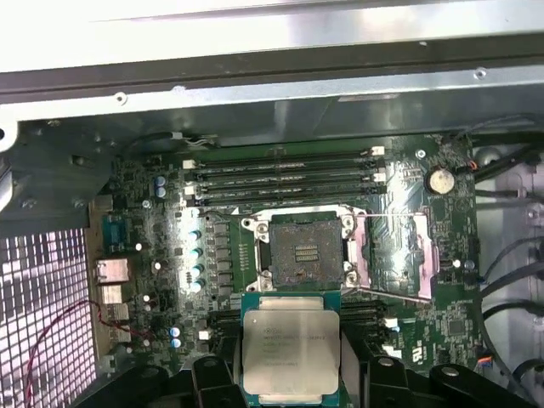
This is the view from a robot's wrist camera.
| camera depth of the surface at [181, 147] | 270 millimeters |
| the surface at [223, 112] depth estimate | 190 millimeters |
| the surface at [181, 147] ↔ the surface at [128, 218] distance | 75 millimeters |
